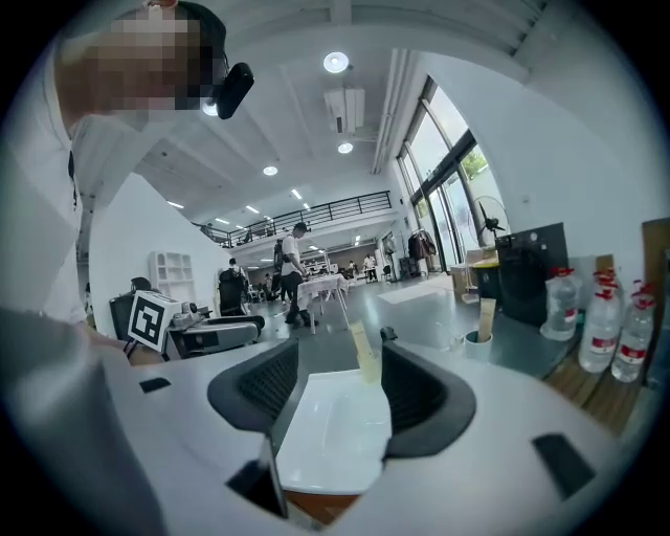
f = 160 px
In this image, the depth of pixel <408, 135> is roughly 3.70 m.
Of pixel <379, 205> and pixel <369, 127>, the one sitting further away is pixel <379, 205>.
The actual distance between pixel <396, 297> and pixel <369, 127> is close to 5.58 m.
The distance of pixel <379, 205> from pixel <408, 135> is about 2.87 m.
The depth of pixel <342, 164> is 6.10 m.
